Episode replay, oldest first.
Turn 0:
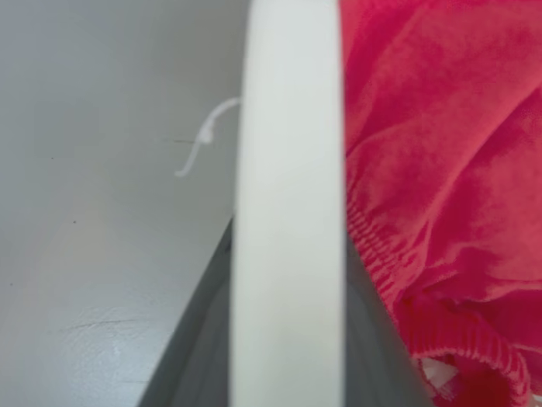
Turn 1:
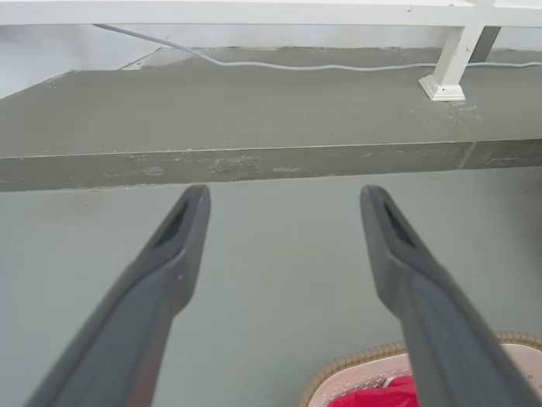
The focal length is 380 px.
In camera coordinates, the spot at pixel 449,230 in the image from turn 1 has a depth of 61 centimeters.
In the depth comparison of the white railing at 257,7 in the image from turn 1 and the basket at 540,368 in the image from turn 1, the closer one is the basket.
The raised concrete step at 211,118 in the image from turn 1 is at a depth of 65 centimeters.
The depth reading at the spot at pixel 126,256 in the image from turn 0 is 18 centimeters.
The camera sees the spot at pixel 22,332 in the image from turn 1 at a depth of 48 centimeters.
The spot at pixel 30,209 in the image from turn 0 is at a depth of 17 centimeters.
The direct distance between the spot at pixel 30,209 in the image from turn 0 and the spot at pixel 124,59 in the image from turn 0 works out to 8 centimeters.
